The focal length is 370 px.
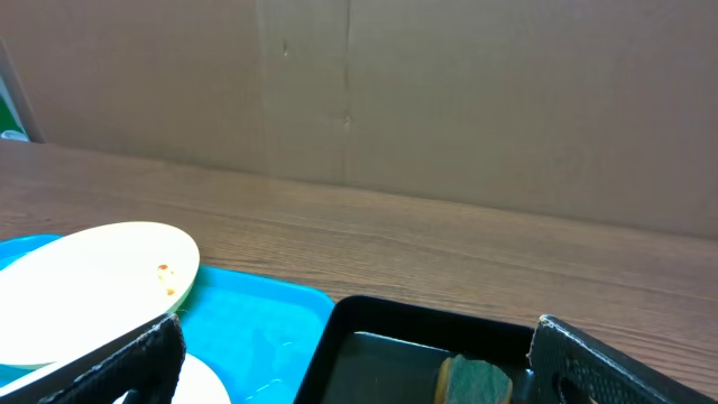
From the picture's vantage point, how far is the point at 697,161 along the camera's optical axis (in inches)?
19.53

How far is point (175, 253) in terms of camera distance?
402 mm

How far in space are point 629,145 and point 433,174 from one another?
27.8 cm

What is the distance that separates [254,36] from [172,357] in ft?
1.924

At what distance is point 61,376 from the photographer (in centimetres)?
6.1

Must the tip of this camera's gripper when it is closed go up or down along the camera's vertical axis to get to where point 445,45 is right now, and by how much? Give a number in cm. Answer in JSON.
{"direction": "up", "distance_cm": 25.5}

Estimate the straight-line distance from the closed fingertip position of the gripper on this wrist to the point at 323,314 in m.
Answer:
0.269

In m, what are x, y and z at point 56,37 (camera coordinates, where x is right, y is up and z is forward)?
(-0.569, 0.310, 0.686)

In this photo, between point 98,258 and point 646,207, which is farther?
point 646,207

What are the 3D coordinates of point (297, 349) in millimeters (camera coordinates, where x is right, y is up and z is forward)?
(-51, -131, 319)

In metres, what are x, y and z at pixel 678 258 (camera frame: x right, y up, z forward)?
(0.437, -0.079, 0.488)

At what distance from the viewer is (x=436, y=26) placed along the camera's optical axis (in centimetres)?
50.7

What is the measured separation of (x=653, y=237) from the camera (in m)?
0.540

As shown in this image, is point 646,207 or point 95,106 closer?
point 646,207

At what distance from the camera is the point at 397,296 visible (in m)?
0.395

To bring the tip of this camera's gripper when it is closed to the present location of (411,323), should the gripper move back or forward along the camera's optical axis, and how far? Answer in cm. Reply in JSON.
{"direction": "forward", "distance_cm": 23.0}

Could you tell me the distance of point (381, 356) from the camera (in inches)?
12.42

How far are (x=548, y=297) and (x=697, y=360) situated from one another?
12.8cm

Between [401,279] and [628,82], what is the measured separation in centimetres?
40.0

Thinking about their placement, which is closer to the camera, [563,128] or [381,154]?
[563,128]

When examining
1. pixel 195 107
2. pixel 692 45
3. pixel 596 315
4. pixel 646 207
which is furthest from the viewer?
pixel 195 107

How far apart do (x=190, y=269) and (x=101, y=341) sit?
0.308 ft

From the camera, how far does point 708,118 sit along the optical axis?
47.1 cm

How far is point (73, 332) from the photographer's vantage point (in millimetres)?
323

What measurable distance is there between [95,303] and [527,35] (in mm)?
598

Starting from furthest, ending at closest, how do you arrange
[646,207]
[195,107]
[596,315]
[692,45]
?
[195,107]
[646,207]
[692,45]
[596,315]

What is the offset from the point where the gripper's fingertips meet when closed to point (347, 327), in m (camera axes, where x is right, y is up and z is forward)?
(-0.008, -0.081, 0.237)
